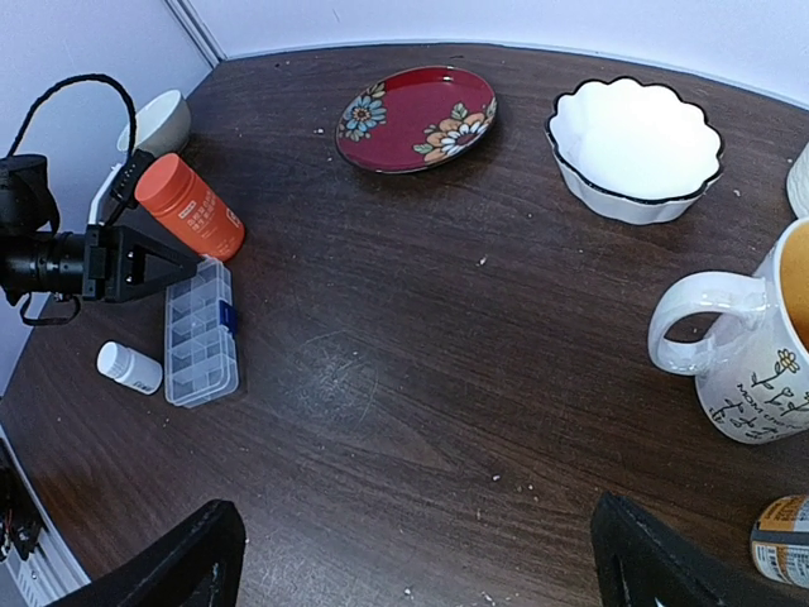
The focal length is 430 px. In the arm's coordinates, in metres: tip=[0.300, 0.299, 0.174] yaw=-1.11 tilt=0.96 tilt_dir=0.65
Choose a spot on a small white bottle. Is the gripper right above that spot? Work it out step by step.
Small white bottle: at (121, 363)
Spot straight below the gripper: (491, 522)
Error right in the image ≈ -0.285 m
Error up in the image ≈ 0.108 m
Image right, in the arm's axes = (cos(yaw), sin(yaw)) = (cos(-1.11), sin(-1.11)) = (0.445, -0.896)
Image up, in the arm's axes = (-sin(yaw), cos(yaw)) = (0.896, 0.445)
Move = error right × image right + error up × image up = -0.285 × (0.445, -0.896) + 0.108 × (0.896, 0.445) = (-0.030, 0.303) m
Goal = tip + move = (0.300, 0.299) + (-0.030, 0.303) = (0.270, 0.602) m
Length of the move = √((-0.030)² + 0.303²) = 0.304 m
Lined up (within 0.02 m)? 0.304 ≥ 0.02, so no
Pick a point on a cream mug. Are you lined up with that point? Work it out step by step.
Cream mug: at (748, 366)
Spot straight below the gripper: (491, 522)
Error right in the image ≈ 0.137 m
Error up in the image ≈ 0.049 m
Image right, in the arm's axes = (cos(yaw), sin(yaw)) = (cos(-1.11), sin(-1.11)) = (0.445, -0.896)
Image up, in the arm's axes = (-sin(yaw), cos(yaw)) = (0.896, 0.445)
Move = error right × image right + error up × image up = 0.137 × (0.445, -0.896) + 0.049 × (0.896, 0.445) = (0.105, -0.101) m
Goal = tip + move = (0.300, 0.299) + (0.105, -0.101) = (0.405, 0.198) m
Length of the move = √(0.105² + (-0.101)²) = 0.146 m
Lined up (within 0.02 m)? 0.146 ≥ 0.02, so no
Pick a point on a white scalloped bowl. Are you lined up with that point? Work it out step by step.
White scalloped bowl: at (636, 151)
Spot straight below the gripper: (491, 522)
Error right in the image ≈ 0.151 m
Error up in the image ≈ 0.258 m
Image right, in the arm's axes = (cos(yaw), sin(yaw)) = (cos(-1.11), sin(-1.11)) = (0.445, -0.896)
Image up, in the arm's axes = (-sin(yaw), cos(yaw)) = (0.896, 0.445)
Move = error right × image right + error up × image up = 0.151 × (0.445, -0.896) + 0.258 × (0.896, 0.445) = (0.298, -0.020) m
Goal = tip + move = (0.300, 0.299) + (0.298, -0.020) = (0.598, 0.279) m
Length of the move = √(0.298² + (-0.020)²) = 0.299 m
Lined up (within 0.02 m)? 0.299 ≥ 0.02, so no
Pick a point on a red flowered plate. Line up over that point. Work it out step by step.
Red flowered plate: at (425, 114)
Spot straight below the gripper: (491, 522)
Error right in the image ≈ -0.025 m
Error up in the image ≈ 0.352 m
Image right, in the arm's axes = (cos(yaw), sin(yaw)) = (cos(-1.11), sin(-1.11)) = (0.445, -0.896)
Image up, in the arm's axes = (-sin(yaw), cos(yaw)) = (0.896, 0.445)
Move = error right × image right + error up × image up = -0.025 × (0.445, -0.896) + 0.352 × (0.896, 0.445) = (0.304, 0.179) m
Goal = tip + move = (0.300, 0.299) + (0.304, 0.179) = (0.604, 0.478) m
Length of the move = √(0.304² + 0.179²) = 0.353 m
Lined up already (within 0.02 m)? 0.353 ≥ 0.02, so no
